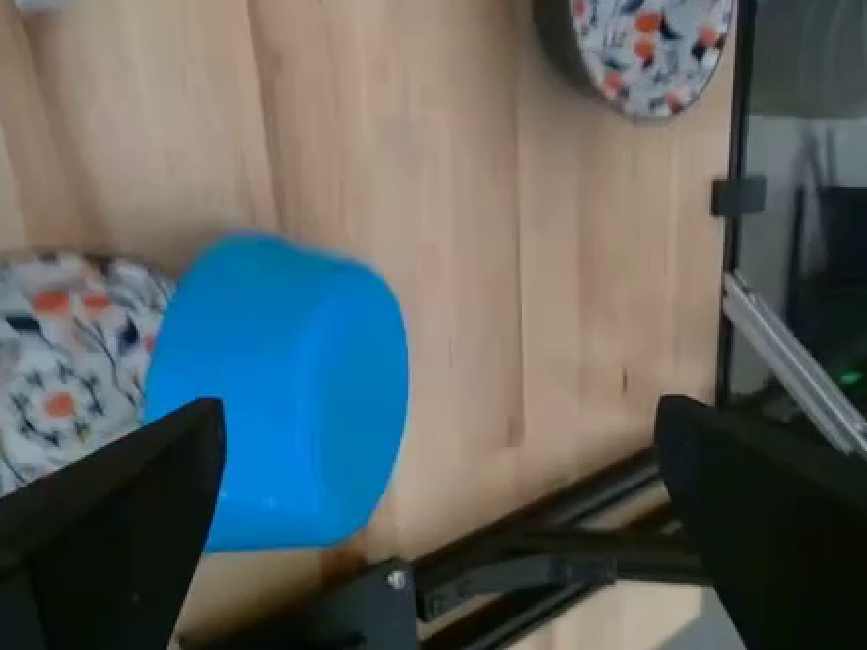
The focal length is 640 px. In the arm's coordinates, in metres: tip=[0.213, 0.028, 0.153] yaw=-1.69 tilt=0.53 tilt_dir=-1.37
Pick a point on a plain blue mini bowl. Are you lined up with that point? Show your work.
Plain blue mini bowl: pixel (280, 339)
Going straight down, the gripper lands at: (280, 338)
Offset right in the image ≈ 0.000 m
Offset up in the image ≈ -0.001 m
Image right, in the arm's axes = (cos(yaw), sin(yaw)) = (cos(-1.69), sin(-1.69)) = (-0.119, -0.993)
Image up, in the arm's axes = (-sin(yaw), cos(yaw)) = (0.993, -0.119)
Move = offset right × image right + offset up × image up = 0.000 × (-0.119, -0.993) + (-0.001) × (0.993, -0.119) = (-0.001, 0.000) m
New position = tip + move = (0.213, 0.028) + (-0.001, 0.000) = (0.212, 0.028) m
Distance to move = √((-0.001)² + 0.000²) = 0.001 m
Lined up (within 0.02 m)? 0.001 < 0.02, so yes
